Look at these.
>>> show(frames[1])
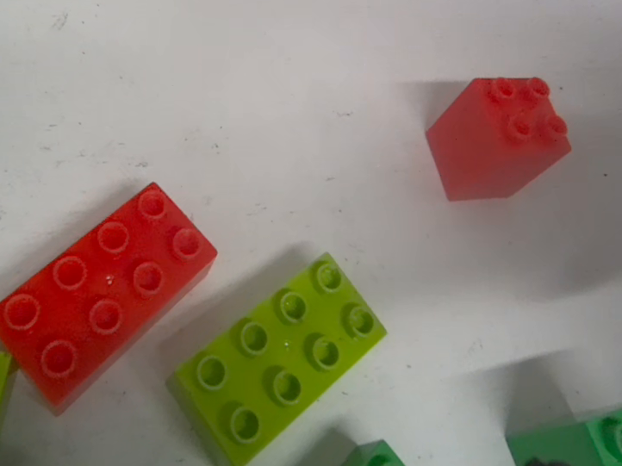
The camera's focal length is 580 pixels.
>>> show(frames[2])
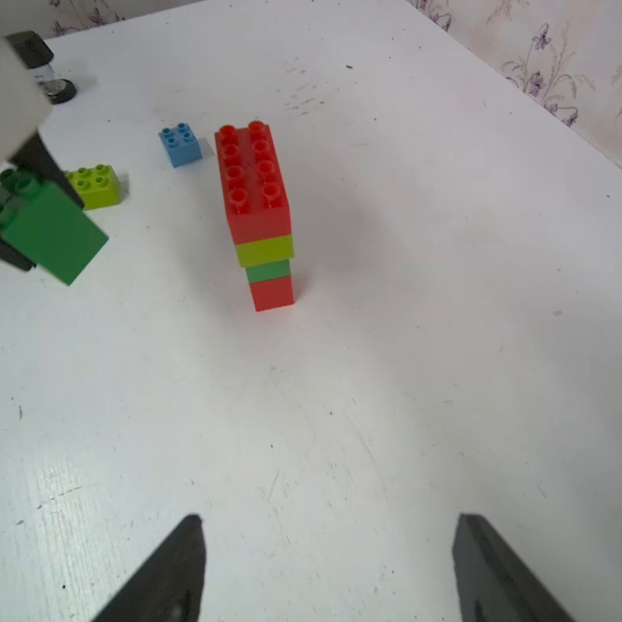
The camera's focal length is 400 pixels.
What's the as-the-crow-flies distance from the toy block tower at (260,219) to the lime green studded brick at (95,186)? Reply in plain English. The distance is about 24.5 cm.
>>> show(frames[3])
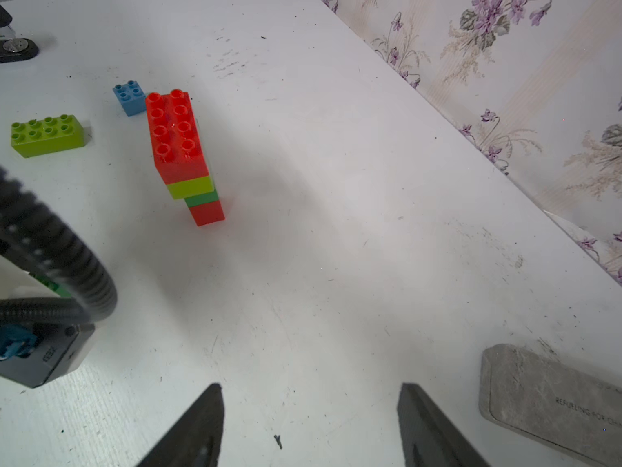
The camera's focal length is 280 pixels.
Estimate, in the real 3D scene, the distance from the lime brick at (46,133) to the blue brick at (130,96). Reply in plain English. Roughly 10.1 cm in a straight line.
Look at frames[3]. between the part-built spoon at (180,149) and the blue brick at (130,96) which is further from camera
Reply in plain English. I think the blue brick.
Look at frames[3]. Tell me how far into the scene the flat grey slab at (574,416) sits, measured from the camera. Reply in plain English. Around 25.1 cm.
